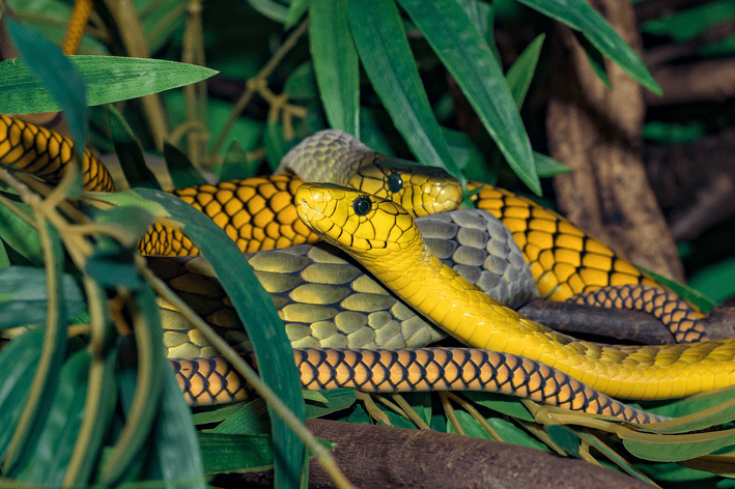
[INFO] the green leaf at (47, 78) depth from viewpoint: 0.236 meters
